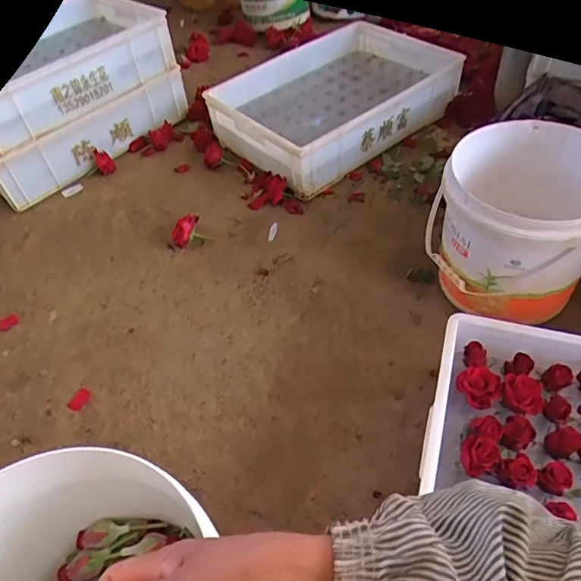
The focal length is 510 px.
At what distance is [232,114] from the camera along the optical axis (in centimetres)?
129.9

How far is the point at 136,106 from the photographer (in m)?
1.434

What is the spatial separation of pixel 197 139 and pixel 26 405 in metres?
0.854

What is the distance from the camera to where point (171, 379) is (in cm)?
98.6

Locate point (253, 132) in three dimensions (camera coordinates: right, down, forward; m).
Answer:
(-0.092, -0.395, 1.267)

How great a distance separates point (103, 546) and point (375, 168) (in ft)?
3.446

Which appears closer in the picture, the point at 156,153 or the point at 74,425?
the point at 74,425

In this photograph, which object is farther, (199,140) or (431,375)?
(199,140)

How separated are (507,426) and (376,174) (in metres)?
0.772

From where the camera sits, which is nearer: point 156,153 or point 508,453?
point 508,453

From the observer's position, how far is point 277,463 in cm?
85.2

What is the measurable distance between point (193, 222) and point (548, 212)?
2.726 feet

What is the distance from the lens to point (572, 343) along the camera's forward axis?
78.1 centimetres

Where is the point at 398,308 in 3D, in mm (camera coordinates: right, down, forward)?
(223, 37, 1047)

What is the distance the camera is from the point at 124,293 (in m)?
1.150

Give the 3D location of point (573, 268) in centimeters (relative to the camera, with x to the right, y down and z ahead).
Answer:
(47.4, -3.7, 84.8)

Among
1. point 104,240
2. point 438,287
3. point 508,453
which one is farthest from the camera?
point 104,240

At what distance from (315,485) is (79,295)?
27.06 inches

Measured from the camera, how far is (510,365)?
81.5cm

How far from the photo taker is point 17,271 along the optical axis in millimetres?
1210

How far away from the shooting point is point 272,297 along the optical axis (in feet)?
3.613

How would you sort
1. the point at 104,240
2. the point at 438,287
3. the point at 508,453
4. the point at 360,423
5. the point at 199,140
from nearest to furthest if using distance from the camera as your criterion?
the point at 508,453 → the point at 360,423 → the point at 438,287 → the point at 104,240 → the point at 199,140

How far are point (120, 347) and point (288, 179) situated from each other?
0.577m
